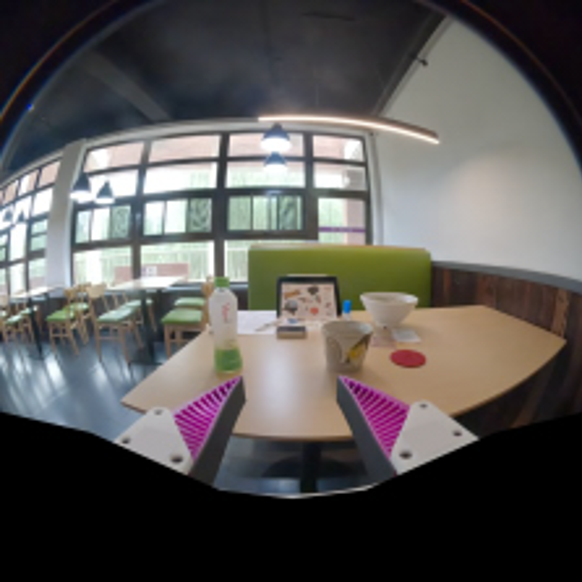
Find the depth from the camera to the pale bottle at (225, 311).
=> 0.42 m
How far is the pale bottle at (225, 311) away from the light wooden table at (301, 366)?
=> 0.19 m
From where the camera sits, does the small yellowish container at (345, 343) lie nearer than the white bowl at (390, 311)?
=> Yes
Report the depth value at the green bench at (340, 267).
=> 1.48 m
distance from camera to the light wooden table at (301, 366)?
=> 0.46 m
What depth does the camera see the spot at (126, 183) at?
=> 2.59 m
